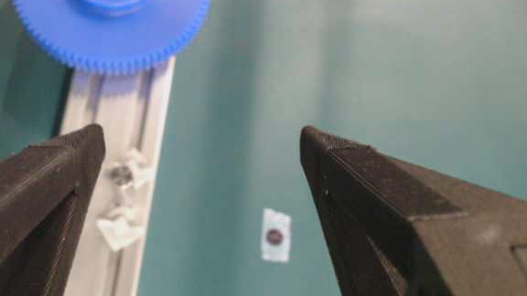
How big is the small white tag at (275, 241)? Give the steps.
Physical span ≈ 2.9 cm
Endpoints: (274, 260), (278, 213)
Apparent span = √((278 − 274)² + (260 − 213)²) = 47 px
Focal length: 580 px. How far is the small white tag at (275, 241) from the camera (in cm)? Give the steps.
Depth = focal length × physical span / apparent span = 580 × 2.9 / 47 = 35.8 cm
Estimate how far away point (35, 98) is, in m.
0.36
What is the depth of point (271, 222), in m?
0.36
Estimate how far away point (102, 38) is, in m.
0.33
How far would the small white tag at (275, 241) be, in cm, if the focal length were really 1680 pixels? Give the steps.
Depth = focal length × physical span / apparent span = 1680 × 2.9 / 47 = 103.7 cm
